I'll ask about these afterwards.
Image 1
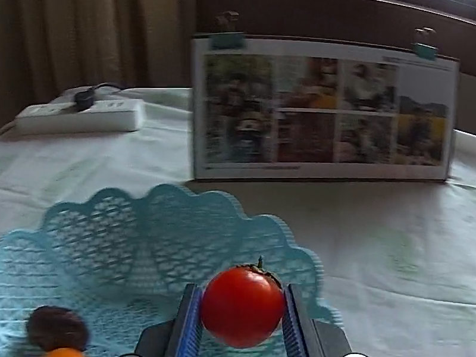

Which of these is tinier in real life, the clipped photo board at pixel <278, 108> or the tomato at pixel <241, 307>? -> tomato
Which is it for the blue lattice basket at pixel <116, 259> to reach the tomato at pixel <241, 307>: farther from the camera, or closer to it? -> closer
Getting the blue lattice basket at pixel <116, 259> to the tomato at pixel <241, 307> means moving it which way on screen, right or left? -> right
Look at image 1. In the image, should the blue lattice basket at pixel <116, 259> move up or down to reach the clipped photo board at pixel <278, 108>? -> up
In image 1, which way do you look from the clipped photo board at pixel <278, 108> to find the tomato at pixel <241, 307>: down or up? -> down
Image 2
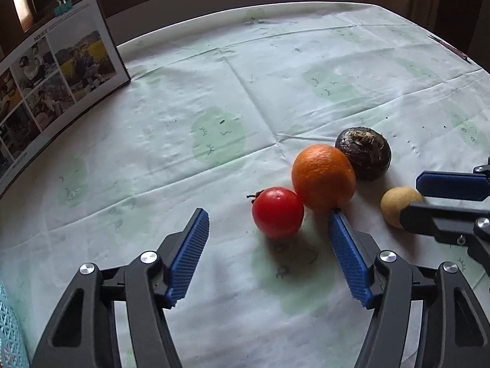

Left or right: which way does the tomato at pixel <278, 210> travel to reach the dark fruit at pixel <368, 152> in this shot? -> right
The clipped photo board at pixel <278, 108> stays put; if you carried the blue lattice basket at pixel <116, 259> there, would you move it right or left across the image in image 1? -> right
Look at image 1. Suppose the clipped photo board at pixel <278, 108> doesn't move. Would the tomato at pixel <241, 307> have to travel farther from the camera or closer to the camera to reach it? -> farther
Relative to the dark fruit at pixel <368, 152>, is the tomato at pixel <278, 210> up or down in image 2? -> down
